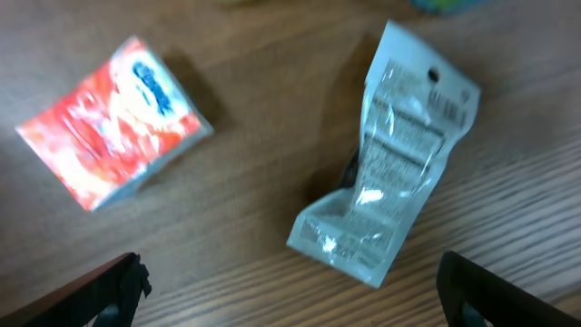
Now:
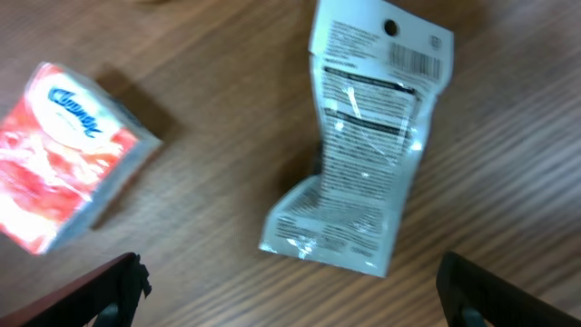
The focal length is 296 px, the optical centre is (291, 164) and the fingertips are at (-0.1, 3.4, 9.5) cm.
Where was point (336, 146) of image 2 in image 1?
[369, 167]
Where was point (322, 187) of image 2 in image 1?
[350, 200]
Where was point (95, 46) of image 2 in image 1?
[170, 29]
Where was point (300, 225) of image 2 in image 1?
[322, 230]
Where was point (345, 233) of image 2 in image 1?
[357, 244]
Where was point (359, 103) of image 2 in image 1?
[395, 134]
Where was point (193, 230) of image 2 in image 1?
[220, 215]
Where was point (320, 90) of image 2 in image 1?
[366, 116]
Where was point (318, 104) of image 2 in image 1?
[362, 129]
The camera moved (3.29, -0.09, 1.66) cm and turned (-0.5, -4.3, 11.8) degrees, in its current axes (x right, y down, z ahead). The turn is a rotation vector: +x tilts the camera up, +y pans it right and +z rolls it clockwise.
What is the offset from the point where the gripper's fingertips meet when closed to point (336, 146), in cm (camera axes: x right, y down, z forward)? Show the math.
Match in image 1: (369, 167)
Lens distortion: small
With the camera's turn undone = (369, 167) rotated by (0.5, 4.3, -11.8) degrees = (392, 146)
Disparity in x = 392 - 336 = 56 px
Pixels from centre = 392 - 291 = 101 px
Depth = (focal length × move right - pixels from centre × move ahead) / disparity = (296 × 3.29 - 101 × 1.66) / 56 = (973.84 - 167.66) / 56 = 806.18 / 56 = 14.4 cm
Right of the camera = (x - centre x) × depth / focal length = (336 - 291) × 14.4 / 296 = 2.2 cm
Down from the camera = (y - centre y) × depth / focal length = (146 - 164) × 14.4 / 296 = -0.9 cm
From the fingertips = (right, down, depth) - fingertips = (2.2, -0.9, 14.4) - (-0.1, 3.4, 9.5) = (2.3, -4.3, 4.9) cm
Between the fingers? no
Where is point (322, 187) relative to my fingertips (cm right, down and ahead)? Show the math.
Match in image 1: (350, 200)
Lens distortion: small
With the camera's turn undone = (350, 200) rotated by (0.5, 4.3, -11.8) degrees = (379, 183)
Disparity in x = 379 - 322 = 57 px
Pixels from centre = 379 - 291 = 88 px
Depth = (focal length × move right - pixels from centre × move ahead) / disparity = (296 × 3.29 - 88 × 1.66) / 57 = (973.84 - 146.08) / 57 = 827.76 / 57 = 14.5 cm
Right of the camera = (x - centre x) × depth / focal length = (322 - 291) × 14.5 / 296 = 1.5 cm
Down from the camera = (y - centre y) × depth / focal length = (187 - 164) × 14.5 / 296 = 1.1 cm
From the fingertips = (right, down, depth) - fingertips = (1.5, 1.1, 14.5) - (-0.1, 3.4, 9.5) = (1.6, -2.3, 5.0) cm
Between the fingers? no
